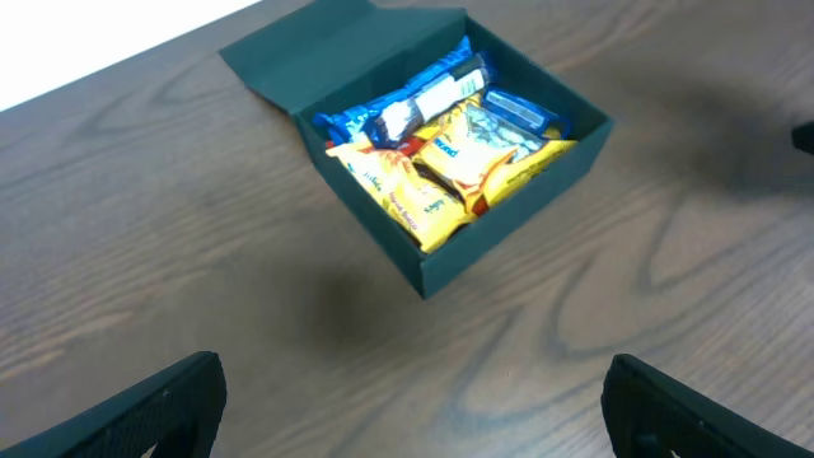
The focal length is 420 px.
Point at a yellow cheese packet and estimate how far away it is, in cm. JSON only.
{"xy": [416, 202], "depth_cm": 30.7}
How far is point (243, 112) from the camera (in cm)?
46.7
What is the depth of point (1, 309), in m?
0.38
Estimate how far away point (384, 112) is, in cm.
35.1
